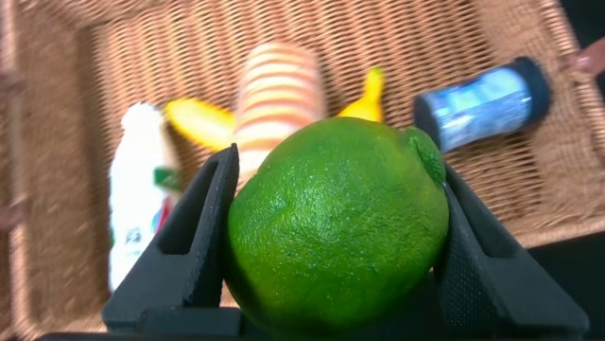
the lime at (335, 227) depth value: 3.2 in
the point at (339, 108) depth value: 10.8 in
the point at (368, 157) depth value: 3.4 in
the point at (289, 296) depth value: 3.3 in
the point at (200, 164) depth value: 11.0 in
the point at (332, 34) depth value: 11.2 in
